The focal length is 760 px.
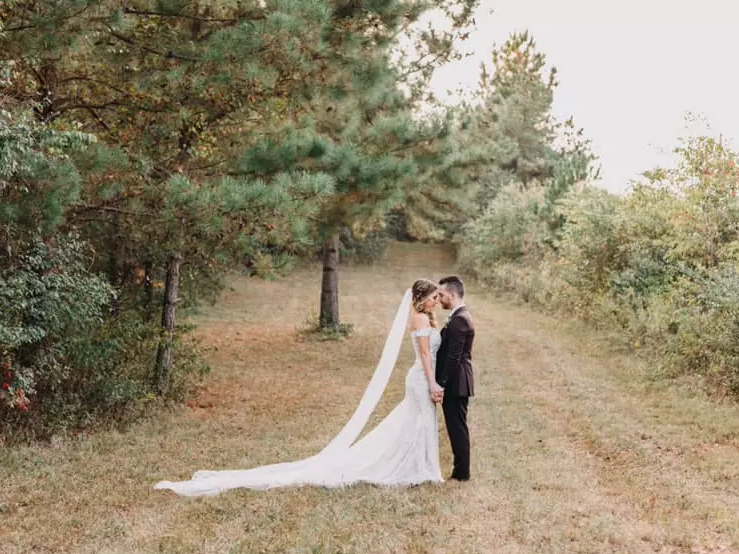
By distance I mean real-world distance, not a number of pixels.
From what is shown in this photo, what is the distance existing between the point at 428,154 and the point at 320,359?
14.7 ft

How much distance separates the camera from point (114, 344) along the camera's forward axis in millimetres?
8747

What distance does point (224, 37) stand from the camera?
8.22 metres

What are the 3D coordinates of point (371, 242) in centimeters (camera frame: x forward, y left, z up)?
(4047, -11, 184)

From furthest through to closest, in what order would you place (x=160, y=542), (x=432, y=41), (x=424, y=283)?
1. (x=432, y=41)
2. (x=424, y=283)
3. (x=160, y=542)

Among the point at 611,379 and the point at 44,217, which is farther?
the point at 611,379

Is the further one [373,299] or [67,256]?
[373,299]

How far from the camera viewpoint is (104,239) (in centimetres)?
1027

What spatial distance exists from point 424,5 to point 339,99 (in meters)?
2.60

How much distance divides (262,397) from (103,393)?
2914 mm

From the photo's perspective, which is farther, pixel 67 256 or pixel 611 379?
pixel 611 379

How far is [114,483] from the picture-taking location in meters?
7.07

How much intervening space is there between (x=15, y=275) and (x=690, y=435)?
25.0ft

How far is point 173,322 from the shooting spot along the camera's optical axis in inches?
411

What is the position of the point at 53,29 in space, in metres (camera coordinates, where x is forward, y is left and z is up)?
(7.17, 2.99, 2.34)

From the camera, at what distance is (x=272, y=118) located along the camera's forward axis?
10.1 metres

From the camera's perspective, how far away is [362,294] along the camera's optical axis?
1112 inches

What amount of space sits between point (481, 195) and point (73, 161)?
3379 centimetres

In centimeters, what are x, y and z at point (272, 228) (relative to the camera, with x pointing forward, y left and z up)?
(856, 109, 55)

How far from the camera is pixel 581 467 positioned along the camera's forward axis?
7678 millimetres

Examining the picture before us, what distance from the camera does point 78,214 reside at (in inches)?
355

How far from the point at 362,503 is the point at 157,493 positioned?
1872 millimetres

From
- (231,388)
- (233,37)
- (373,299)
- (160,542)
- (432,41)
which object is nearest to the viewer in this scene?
(160,542)
